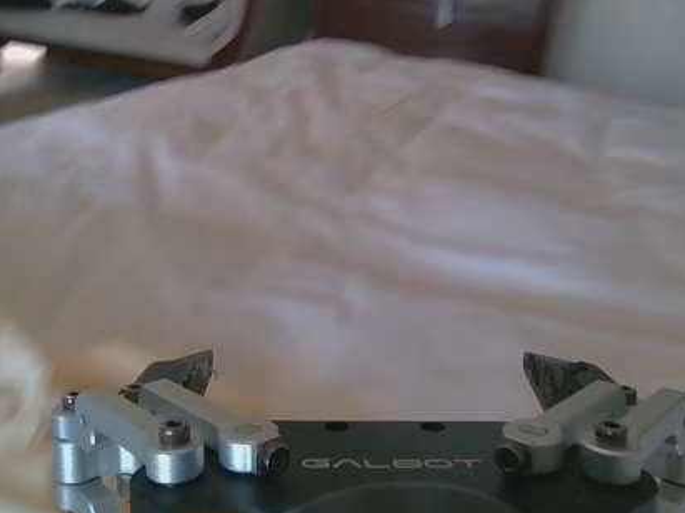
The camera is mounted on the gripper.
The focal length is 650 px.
What's farther from the viewpoint: the bed @ 445,179 or the dark dresser @ 429,10?
The dark dresser.
How far into the scene is pixel 269,130, counting from the camera, in centimetres?
93.2 centimeters.
In terms of distance from the camera, by what margin does pixel 209,112 exceed pixel 237,157, in centimetres?
20.0 centimeters.
Range to pixel 597,55, in centimetres?
328.7 centimeters.
Judging from the image, how far is the bed @ 445,179 from the dark dresser @ 429,10, in centimetres?
247.0 centimeters.
Using depth, how far is pixel 209,112 from pixel 237,157, in centimetres?
23.7 centimeters.
